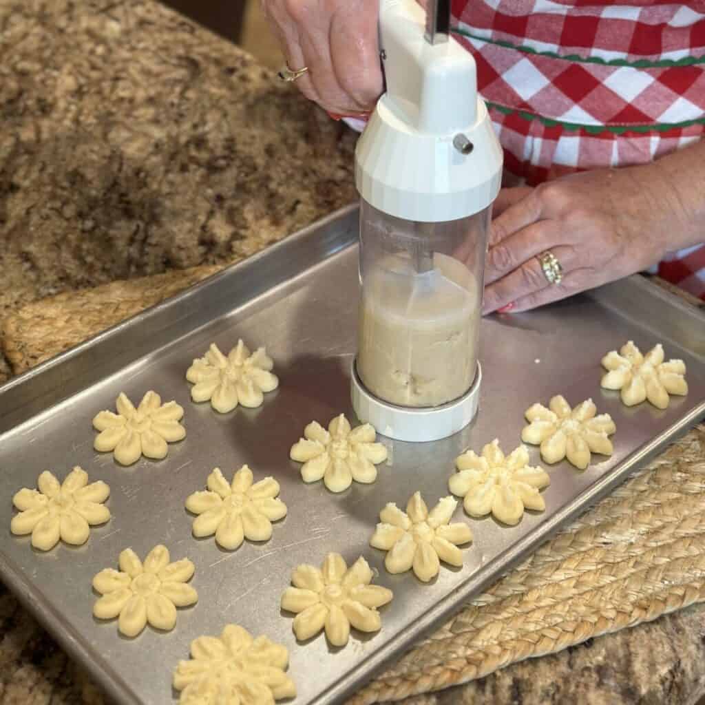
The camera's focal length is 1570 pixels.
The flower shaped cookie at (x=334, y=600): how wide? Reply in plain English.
I'd estimate 4.9 cm.
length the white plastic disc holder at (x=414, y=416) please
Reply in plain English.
Around 5.8 cm, longest side.
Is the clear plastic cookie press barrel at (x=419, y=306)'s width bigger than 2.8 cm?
Yes
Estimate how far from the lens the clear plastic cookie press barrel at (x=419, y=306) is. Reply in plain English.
Roughly 72.9 cm.
